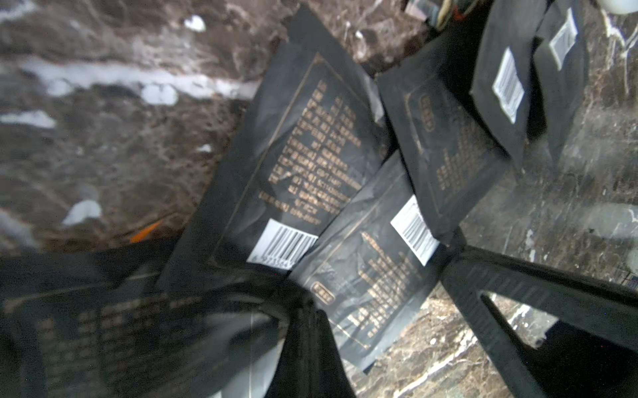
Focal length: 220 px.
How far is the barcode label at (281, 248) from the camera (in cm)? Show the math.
Actual size ≈ 1.5 cm
Opposite edges: (275, 267), (290, 226)
Apparent size = sqrt((290 - 275)^2 + (267 - 226)^2) = 44 px
Depth = focal length * actual size / apparent size = 220 * 1.5 / 44 = 7.5 cm
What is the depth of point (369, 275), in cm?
9.7
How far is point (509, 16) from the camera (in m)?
0.086
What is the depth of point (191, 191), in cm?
6.9
